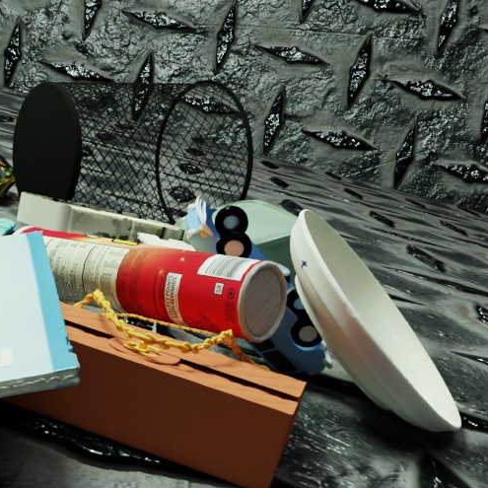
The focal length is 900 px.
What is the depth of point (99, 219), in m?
0.811
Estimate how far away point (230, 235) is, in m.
0.614
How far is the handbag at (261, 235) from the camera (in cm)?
88.2
